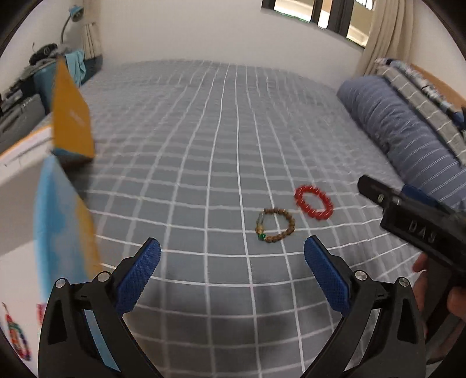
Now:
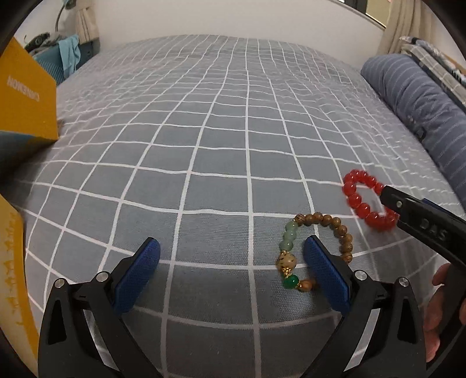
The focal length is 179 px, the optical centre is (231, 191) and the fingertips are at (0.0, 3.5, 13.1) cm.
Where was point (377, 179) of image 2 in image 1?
[320, 190]
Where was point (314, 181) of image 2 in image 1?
[276, 194]
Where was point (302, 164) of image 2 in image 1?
[270, 183]
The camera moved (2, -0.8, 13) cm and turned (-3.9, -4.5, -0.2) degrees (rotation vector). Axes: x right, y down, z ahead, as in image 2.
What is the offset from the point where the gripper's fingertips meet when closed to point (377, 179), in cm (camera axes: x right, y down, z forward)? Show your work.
Match in image 1: (320, 190)
Lens distortion: too large to triangulate
Depth by eye ≈ 16.6 cm
Right of the camera ≈ 17.9 cm
Down from the camera ≈ -1.4 cm
Offset = (right, down, depth) − fingertips = (17.9, -1.4, 16.6) − (0.0, 3.5, 13.1) = (17.9, -4.9, 3.5) cm
Between the fingers? no
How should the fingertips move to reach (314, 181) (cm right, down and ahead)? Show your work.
Match in image 1: (276, 194)
Lens distortion: too large to triangulate
Depth by eye ≈ 15.1 cm
Right of the camera ≈ 7.6 cm
Down from the camera ≈ -0.8 cm
Offset = (right, down, depth) − fingertips = (7.6, -0.8, 15.1) − (0.0, 3.5, 13.1) = (7.6, -4.3, 2.0) cm
Between the fingers? no
